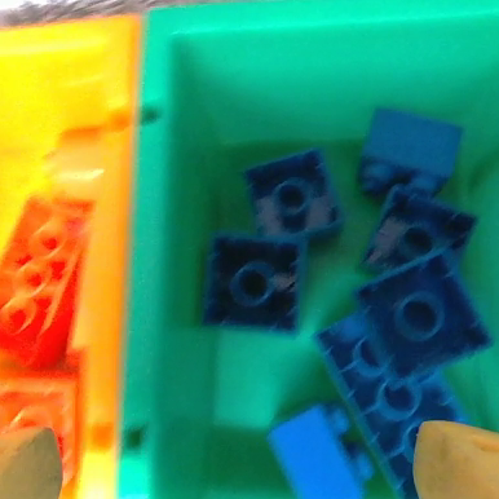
<question>Should the gripper translate right or left in the image frame to increase separation from the blue brick @ 326,469?</question>
<answer>Left.</answer>
<question>Consider the blue brick @ 326,469. Is the blue four-stud lego @ 410,149 to its right or its left in the image?</question>
<answer>Right.</answer>
<question>As seen in the frame, should the blue four-stud lego @ 410,149 be carried up or down to reach the blue brick @ 326,469?</question>
<answer>Down.</answer>
<question>Assuming the blue brick @ 326,469 stays put, should the green bin @ 257,82 be carried down or up in the picture to reach it?</question>
<answer>Down.</answer>
<question>When the green bin @ 257,82 is moved to the blue four-stud lego @ 410,149, does it go right or left in the photo?</question>
<answer>Right.</answer>
